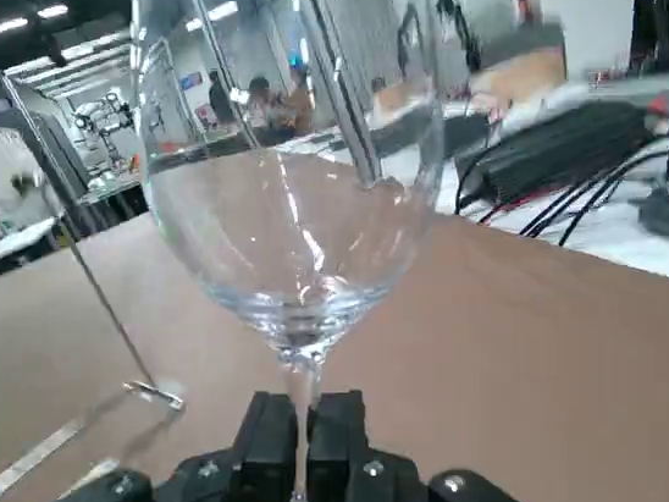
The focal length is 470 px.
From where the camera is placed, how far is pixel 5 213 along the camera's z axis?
3.35m

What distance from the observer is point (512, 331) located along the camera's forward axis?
388mm

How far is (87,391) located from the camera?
0.57 m

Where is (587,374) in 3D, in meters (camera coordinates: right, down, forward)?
(0.173, 0.085, 0.317)

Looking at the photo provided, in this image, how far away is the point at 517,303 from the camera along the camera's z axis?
42.2cm

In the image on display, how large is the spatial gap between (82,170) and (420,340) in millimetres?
5402

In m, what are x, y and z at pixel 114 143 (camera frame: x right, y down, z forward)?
(-2.440, -1.187, 5.274)

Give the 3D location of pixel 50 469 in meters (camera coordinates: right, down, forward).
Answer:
(-0.271, 0.209, 0.441)

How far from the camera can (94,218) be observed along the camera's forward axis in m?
4.46

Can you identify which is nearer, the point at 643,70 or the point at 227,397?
the point at 227,397

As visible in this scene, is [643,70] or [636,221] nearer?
[636,221]

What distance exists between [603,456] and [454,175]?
2.173 ft

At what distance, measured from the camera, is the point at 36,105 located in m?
4.86

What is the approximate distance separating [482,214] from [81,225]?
4.70 meters

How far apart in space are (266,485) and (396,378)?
282mm

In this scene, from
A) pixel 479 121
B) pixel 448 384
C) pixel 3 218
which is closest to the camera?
pixel 448 384

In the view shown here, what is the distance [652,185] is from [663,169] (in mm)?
35

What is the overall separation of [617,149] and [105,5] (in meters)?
5.31

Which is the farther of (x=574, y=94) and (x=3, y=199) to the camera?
(x=3, y=199)

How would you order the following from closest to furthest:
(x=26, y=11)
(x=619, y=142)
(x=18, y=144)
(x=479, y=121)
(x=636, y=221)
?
(x=636, y=221), (x=619, y=142), (x=479, y=121), (x=26, y=11), (x=18, y=144)

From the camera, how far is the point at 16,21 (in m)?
4.56

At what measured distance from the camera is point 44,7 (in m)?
4.56

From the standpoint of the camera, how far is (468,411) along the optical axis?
325mm
